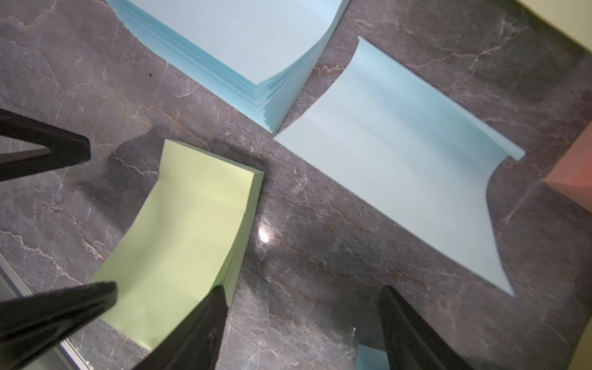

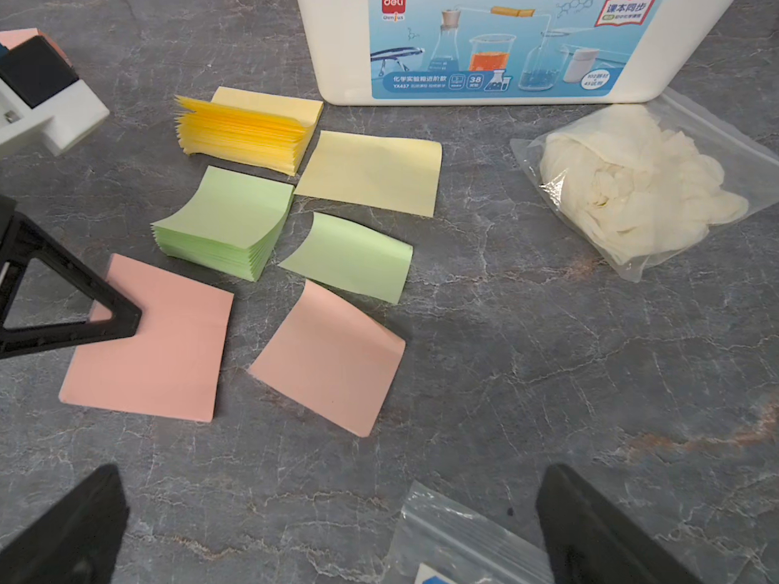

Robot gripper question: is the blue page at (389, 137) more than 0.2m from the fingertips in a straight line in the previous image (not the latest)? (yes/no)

No.

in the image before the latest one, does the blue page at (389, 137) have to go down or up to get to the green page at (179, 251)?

Down.

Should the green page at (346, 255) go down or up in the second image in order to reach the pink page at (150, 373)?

Down.

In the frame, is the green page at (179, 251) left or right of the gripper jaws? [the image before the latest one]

Left.

